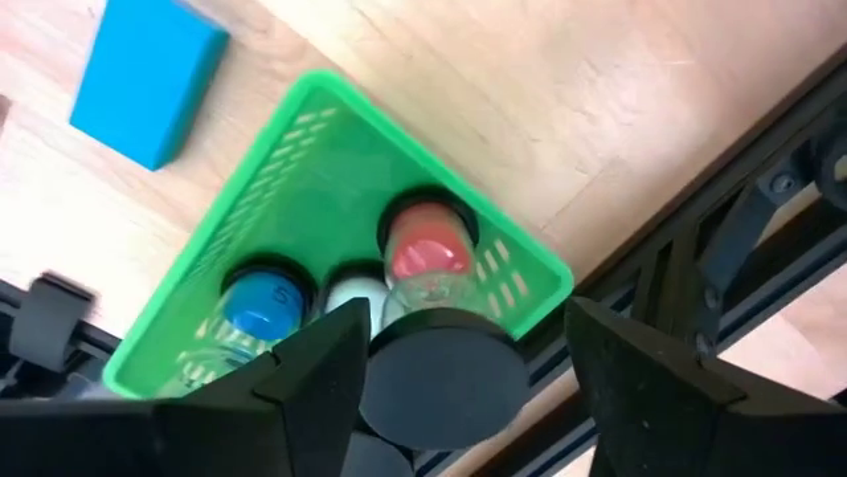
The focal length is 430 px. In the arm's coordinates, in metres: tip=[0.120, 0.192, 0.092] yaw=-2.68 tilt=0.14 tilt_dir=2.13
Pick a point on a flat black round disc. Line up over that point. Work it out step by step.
Flat black round disc: pixel (440, 379)
Where the gripper would land: (466, 314)
Error right in the image ~ -0.007 m
Error up in the image ~ -0.009 m
Image right, in the arm's axes = (cos(yaw), sin(yaw)) = (cos(-2.68), sin(-2.68)) = (-0.895, -0.445)
Image up, in the arm's axes = (-sin(yaw), cos(yaw)) = (0.445, -0.895)
Move = error right * image right + error up * image up = -0.007 * (-0.895, -0.445) + (-0.009) * (0.445, -0.895) = (0.002, 0.011) m
Goal = tip + move = (0.120, 0.192) + (0.002, 0.011) = (0.122, 0.203) m
Length of the move = sqrt(0.002**2 + 0.011**2) = 0.011 m
Lined up already (within 0.02 m)? 0.011 < 0.02, so yes
